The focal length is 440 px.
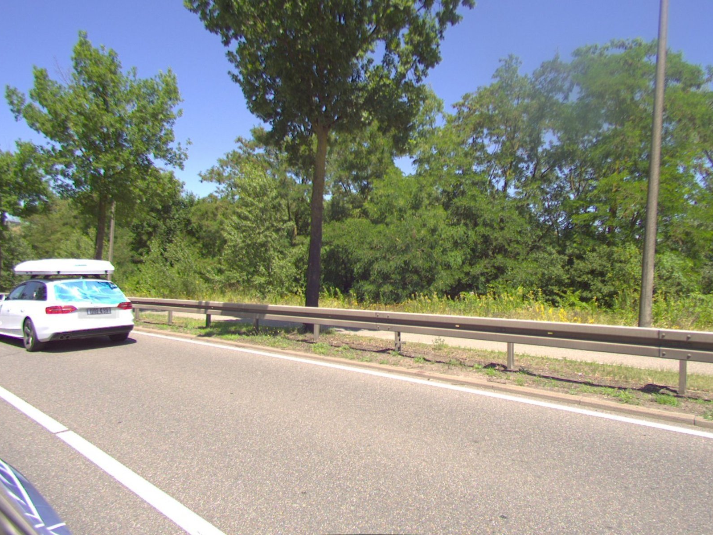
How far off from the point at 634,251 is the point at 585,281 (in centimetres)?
191

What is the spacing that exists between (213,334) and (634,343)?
8236 mm

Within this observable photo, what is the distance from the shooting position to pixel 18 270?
1513 inches

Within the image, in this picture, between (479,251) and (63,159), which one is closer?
(63,159)

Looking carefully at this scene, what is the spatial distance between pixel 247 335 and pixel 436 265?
10246mm

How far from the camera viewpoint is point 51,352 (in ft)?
26.3

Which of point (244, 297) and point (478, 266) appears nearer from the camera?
point (478, 266)

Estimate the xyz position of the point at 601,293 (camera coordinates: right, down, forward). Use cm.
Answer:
(890, 89, 1577)

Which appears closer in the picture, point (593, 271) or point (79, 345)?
point (79, 345)

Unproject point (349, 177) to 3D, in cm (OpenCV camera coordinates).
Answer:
(-46, -569, 2884)

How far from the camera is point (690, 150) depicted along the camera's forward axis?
16.5 metres

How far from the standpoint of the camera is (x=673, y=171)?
15936 mm

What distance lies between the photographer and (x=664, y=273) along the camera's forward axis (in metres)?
15.0

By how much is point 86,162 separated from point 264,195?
8.06 metres

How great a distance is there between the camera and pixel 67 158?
16.8 meters

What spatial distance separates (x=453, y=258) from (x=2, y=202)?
22.8 metres

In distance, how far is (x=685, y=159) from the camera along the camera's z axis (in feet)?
48.9

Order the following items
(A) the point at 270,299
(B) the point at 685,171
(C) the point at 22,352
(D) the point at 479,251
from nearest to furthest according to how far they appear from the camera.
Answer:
1. (C) the point at 22,352
2. (B) the point at 685,171
3. (D) the point at 479,251
4. (A) the point at 270,299

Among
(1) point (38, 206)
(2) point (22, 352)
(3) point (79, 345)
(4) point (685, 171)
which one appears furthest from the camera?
(1) point (38, 206)

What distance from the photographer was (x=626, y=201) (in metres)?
15.6

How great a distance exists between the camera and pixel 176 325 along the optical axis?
41.3 feet

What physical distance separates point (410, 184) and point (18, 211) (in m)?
20.3

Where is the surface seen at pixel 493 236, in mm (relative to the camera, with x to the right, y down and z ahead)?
(5775, -1259, 18527)
